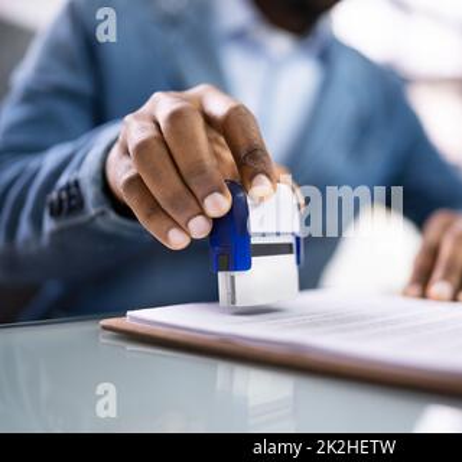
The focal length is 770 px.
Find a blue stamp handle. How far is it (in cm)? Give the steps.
Position in the image: (231, 236)
Edge pixels: (228, 270), (237, 184)
Size in the image = √((237 − 228)² + (270 − 184)²) = 86 px
Actual size ≈ 6.0 cm
Distance from the camera = focal length × actual size / size in the image = 770 × 6.0 / 86 = 53.7 cm
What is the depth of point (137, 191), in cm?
56.3
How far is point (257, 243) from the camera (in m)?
0.55
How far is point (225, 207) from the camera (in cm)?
52.2
